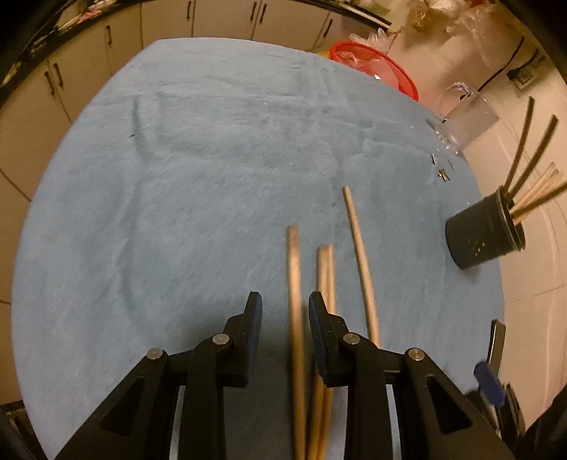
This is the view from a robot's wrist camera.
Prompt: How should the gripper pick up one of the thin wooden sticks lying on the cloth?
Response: It should close gently across the stick's narrow width, near the middle, to keep it balanced and avoid snapping it.

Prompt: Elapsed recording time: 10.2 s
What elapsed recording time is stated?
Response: The stated elapsed recording time is 10.2 s.

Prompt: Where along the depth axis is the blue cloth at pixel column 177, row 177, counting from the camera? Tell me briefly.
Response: 148 mm.

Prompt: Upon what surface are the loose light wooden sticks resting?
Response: They are resting on a surface covered with a greyish-blue cloth.

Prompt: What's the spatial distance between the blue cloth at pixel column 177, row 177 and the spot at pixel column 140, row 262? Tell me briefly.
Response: About 70 mm, straight-line.

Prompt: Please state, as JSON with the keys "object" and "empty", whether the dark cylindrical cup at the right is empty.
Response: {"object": "dark cylindrical cup", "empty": false}

